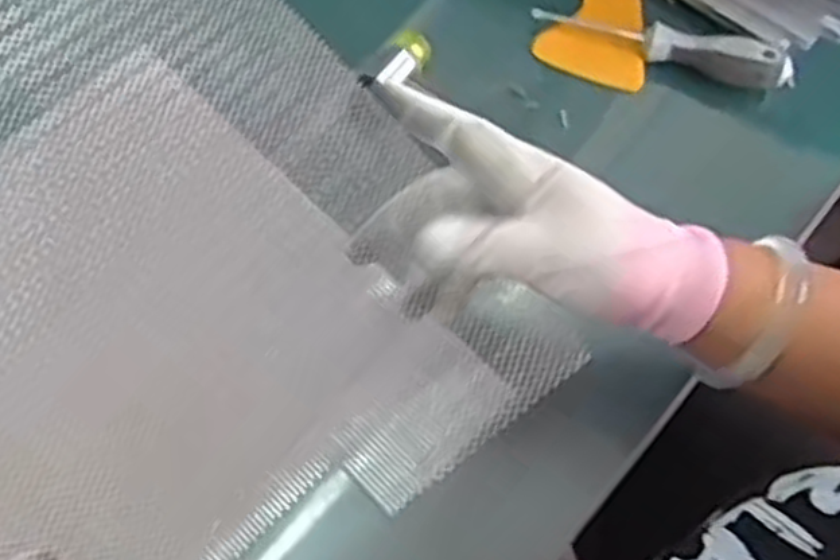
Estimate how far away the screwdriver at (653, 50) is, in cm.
60.4
